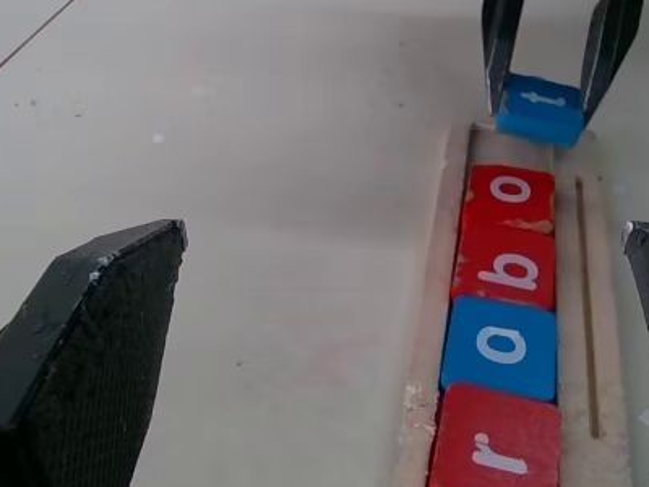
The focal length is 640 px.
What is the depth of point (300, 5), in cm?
35.0
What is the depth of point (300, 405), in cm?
18.3
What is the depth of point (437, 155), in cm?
26.1
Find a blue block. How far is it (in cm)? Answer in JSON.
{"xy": [500, 348], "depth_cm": 18.4}
